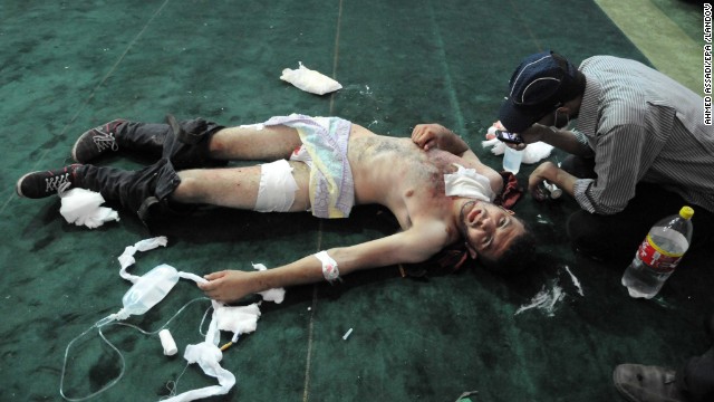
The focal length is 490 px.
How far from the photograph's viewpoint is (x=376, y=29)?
396cm

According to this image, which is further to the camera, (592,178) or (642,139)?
(592,178)

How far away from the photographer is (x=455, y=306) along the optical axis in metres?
2.15

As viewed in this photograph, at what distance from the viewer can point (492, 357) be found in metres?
1.99

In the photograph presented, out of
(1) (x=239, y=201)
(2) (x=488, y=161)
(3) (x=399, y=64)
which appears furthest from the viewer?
(3) (x=399, y=64)

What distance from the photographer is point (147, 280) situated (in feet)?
6.88

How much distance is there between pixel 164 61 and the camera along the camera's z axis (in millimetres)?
3424

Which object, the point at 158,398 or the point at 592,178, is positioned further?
the point at 592,178

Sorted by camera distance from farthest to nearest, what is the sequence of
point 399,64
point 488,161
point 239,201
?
point 399,64 → point 488,161 → point 239,201

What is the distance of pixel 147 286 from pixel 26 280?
0.54m

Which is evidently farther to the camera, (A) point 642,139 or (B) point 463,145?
(B) point 463,145

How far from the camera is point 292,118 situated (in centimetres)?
241

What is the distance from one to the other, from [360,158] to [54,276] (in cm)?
145

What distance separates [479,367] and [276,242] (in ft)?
3.49

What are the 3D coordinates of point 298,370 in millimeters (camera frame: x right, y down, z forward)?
(-228, 657, 1891)

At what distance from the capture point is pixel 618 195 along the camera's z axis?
207cm

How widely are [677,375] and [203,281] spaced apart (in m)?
1.91

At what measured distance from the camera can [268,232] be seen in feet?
7.77

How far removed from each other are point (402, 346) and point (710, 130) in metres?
1.57

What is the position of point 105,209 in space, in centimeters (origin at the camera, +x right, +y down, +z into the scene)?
(-121, 4, 233)

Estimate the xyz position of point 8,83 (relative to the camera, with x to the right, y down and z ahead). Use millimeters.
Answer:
(-2267, -765, 3162)

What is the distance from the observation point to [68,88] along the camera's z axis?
313 centimetres

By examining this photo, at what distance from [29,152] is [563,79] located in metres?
2.73
